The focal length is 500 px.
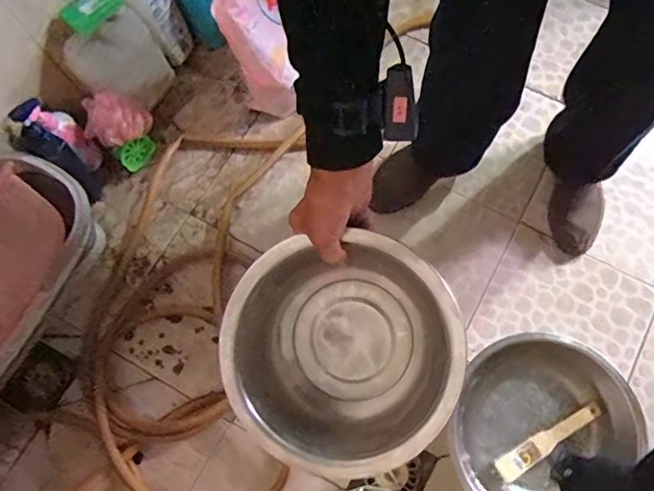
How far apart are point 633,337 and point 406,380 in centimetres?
54.0

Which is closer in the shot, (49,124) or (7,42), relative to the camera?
(7,42)

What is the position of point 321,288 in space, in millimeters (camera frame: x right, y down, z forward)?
(-6, 59, 693)

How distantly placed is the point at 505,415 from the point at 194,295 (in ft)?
2.059

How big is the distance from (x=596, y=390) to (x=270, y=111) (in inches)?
33.69

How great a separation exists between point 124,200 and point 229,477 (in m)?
0.591

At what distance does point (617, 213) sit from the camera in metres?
0.996

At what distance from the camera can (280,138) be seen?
1.103 m

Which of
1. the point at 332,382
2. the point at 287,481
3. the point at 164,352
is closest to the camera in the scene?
the point at 332,382

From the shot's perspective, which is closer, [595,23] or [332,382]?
[332,382]

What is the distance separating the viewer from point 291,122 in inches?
44.13

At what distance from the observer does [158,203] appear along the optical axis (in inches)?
42.53

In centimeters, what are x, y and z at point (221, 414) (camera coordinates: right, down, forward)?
(-18.5, 30.1, 90.9)

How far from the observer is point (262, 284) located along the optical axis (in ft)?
2.050

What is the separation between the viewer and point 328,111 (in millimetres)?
487

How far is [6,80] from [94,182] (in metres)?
0.228

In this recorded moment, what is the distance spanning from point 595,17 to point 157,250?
1.110m

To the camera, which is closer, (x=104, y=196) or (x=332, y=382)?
(x=332, y=382)

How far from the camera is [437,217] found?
3.375 ft

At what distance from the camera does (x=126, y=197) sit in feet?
3.571

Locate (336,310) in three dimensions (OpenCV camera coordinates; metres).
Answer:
(0.014, 0.089, 0.695)

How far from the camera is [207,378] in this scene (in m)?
0.953

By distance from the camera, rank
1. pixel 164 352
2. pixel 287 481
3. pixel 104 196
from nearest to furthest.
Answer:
pixel 287 481 < pixel 164 352 < pixel 104 196
